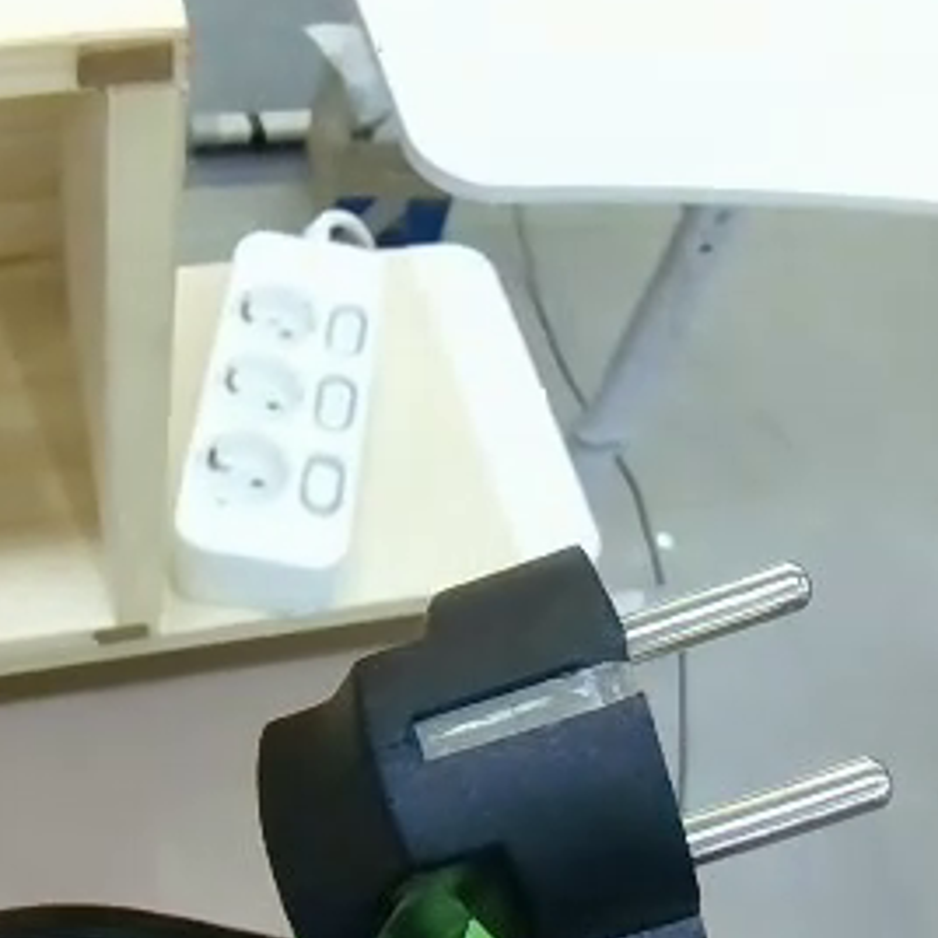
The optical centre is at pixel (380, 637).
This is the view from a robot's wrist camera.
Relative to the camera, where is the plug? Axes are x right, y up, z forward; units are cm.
(1.0, -1.2, 11.5)

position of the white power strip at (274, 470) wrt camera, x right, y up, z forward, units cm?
(-4.2, 6.8, 50.0)

